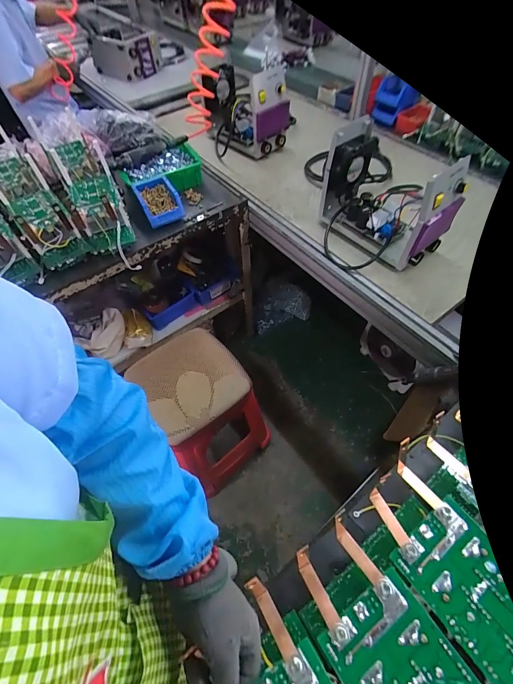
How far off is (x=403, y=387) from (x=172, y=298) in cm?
100.2

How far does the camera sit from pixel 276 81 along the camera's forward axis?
1.070 m

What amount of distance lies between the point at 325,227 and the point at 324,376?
2.372ft

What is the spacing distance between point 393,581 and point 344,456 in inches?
38.33

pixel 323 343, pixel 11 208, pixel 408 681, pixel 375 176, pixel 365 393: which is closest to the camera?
pixel 408 681

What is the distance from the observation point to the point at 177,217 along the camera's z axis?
0.943m

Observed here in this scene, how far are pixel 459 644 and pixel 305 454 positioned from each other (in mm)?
1015

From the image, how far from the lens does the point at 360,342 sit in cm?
150.8

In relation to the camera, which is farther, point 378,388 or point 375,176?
point 378,388

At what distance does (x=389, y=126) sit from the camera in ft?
3.878

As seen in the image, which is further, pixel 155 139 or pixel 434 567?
pixel 155 139

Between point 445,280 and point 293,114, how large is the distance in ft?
3.239

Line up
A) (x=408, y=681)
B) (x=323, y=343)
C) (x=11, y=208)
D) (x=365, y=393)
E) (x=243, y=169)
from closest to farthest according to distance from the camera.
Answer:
(x=408, y=681) → (x=11, y=208) → (x=243, y=169) → (x=365, y=393) → (x=323, y=343)

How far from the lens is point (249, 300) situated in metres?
1.575

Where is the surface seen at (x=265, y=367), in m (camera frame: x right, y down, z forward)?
(0.041, 0.118, 1.474)

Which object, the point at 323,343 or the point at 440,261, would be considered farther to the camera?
the point at 323,343

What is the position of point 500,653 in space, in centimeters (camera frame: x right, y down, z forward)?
(25.0, 31.9, 32.9)

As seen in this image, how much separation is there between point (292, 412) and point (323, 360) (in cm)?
28.2

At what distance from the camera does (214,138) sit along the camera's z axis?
4.084ft

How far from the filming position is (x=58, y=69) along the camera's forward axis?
59.34 inches

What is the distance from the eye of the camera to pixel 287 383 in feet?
4.694

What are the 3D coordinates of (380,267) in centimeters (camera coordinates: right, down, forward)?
(31.5, -18.9, 81.5)

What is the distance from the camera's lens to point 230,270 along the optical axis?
1.302 meters
